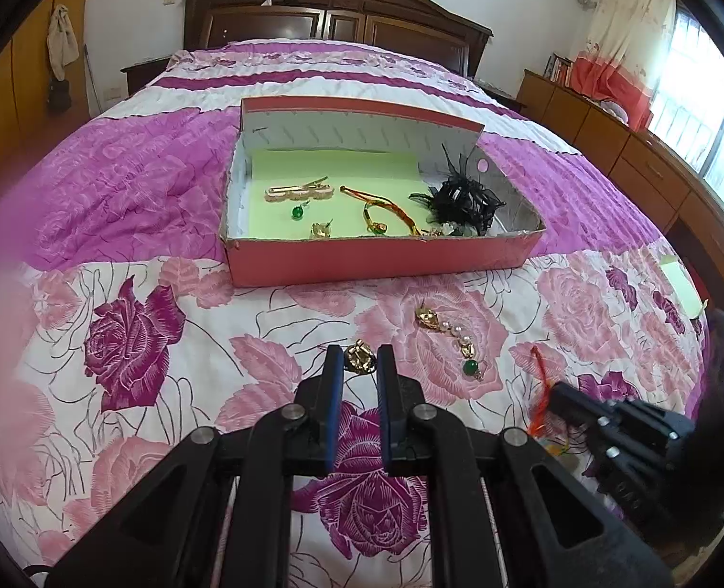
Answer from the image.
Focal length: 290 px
How far back from the lens is the box at pixel <363, 259>? (in centimetres) Digits only.
Answer:
19.3
At what distance from the camera does pixel <319, 233> appear? (in centimetres) Digits only.
Answer:
23.1
Does pixel <299, 200> appear closer to the camera than the quilt at pixel <138, 342> in this picture? (yes/no)
Answer:
no
What's the camera depth reading for pixel <471, 332>? (in centimetres) Digits only.
Answer:
20.6
How far is the quilt at pixel <138, 342> away from the box at pixel <363, 259>? (in centimetres) Digits only.
Answer:
15.8
If you measured straight from pixel <319, 233> to pixel <270, 143> with a ruler, what would you get? (in centimetres) Digits only.
Answer:
12.5
Distance of pixel <193, 59> from the lens? (in centimetres) Digits only.
Answer:
79.8
